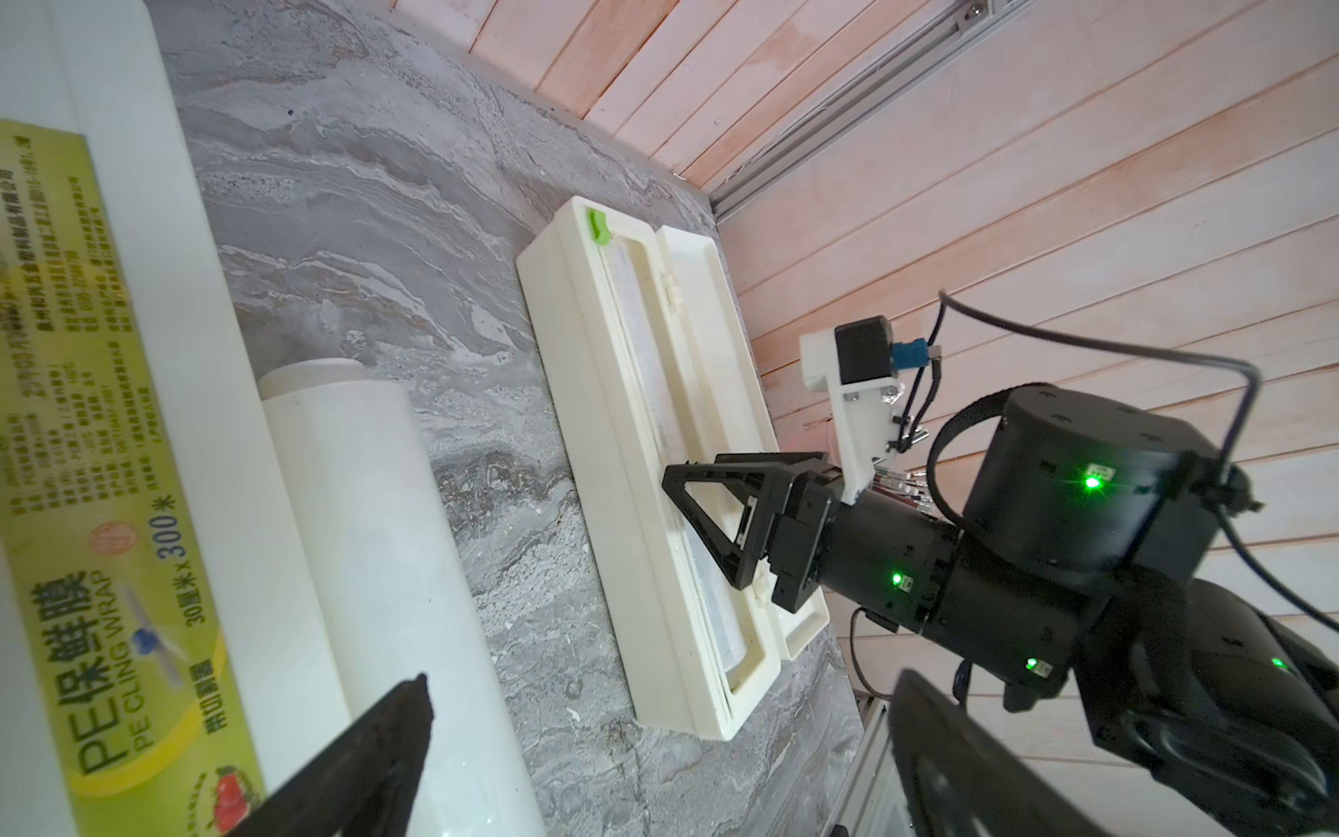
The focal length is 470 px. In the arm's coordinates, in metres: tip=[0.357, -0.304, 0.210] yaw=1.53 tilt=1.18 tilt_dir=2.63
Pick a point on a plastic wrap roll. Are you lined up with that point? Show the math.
Plastic wrap roll: pixel (392, 588)
Going straight down, the gripper lands at: (340, 699)
Gap right in the image ≈ -0.012 m, after correcting for the viewing angle (in raw pixels, the point is right of the landing spot)
Gap up in the image ≈ 0.035 m
Image right, in the arm's axes = (cos(yaw), sin(yaw)) = (cos(1.53), sin(1.53)) = (0.041, 0.999)
Image up, in the arm's axes = (-sin(yaw), cos(yaw)) = (-0.999, 0.041)
Move = gap right × image right + gap up × image up = -0.012 × (0.041, 0.999) + 0.035 × (-0.999, 0.041) = (-0.035, -0.011) m
New position = tip + move = (0.357, -0.304) + (-0.035, -0.011) = (0.322, -0.315) m
Length of the move = √((-0.035)² + (-0.011)²) = 0.037 m
Lined up (within 0.02 m)? 0.037 ≥ 0.02, so no
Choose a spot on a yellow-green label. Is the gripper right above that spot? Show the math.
Yellow-green label: pixel (150, 736)
Going straight down, the gripper lands at: (340, 699)
Gap right in the image ≈ -0.065 m
Gap up in the image ≈ -0.008 m
Image right, in the arm's axes = (cos(yaw), sin(yaw)) = (cos(1.53), sin(1.53)) = (0.041, 0.999)
Image up, in the arm's axes = (-sin(yaw), cos(yaw)) = (-0.999, 0.041)
Move = gap right × image right + gap up × image up = -0.065 × (0.041, 0.999) + (-0.008) × (-0.999, 0.041) = (0.005, -0.065) m
New position = tip + move = (0.357, -0.304) + (0.005, -0.065) = (0.362, -0.369) m
Length of the move = √(0.005² + (-0.065)²) = 0.065 m
Lined up (within 0.02 m)? 0.065 ≥ 0.02, so no
